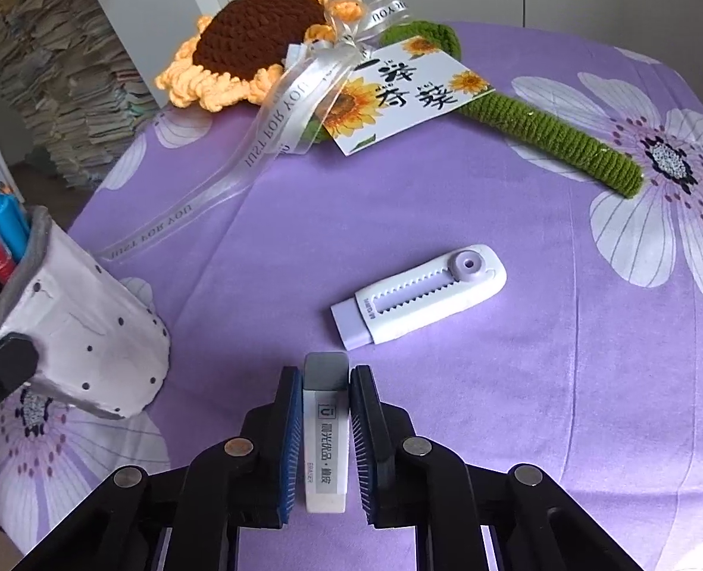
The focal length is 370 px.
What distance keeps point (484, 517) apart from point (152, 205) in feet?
0.906

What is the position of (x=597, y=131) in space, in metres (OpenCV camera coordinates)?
(0.178, -0.108, 0.203)

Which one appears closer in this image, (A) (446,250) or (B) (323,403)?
(B) (323,403)

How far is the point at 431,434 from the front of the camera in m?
0.135

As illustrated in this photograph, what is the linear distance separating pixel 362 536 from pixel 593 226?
0.188 metres

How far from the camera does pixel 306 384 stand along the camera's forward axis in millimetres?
117

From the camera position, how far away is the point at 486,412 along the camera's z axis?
135mm

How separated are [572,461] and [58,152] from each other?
1704mm

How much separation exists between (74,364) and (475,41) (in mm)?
399

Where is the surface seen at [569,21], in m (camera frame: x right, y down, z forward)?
(0.365, -0.422, 0.402)

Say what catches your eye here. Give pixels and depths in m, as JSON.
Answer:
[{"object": "cup", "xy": [90, 345], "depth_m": 0.122}, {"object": "table", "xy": [537, 440], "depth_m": 0.124}, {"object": "printed card", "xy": [406, 98], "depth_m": 0.206}, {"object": "crochet sunflower", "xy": [257, 36], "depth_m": 0.239}, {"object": "white block eraser", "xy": [327, 446], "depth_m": 0.119}, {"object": "green stem", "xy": [561, 143], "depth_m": 0.182}]

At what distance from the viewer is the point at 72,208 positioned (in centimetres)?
119.2

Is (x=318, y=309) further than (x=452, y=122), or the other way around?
(x=452, y=122)

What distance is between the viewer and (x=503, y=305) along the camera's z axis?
15.8 centimetres

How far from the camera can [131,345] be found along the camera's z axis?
0.145 m

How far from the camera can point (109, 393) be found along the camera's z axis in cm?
13.7

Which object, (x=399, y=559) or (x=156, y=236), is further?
(x=156, y=236)

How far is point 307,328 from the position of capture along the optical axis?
0.169 m
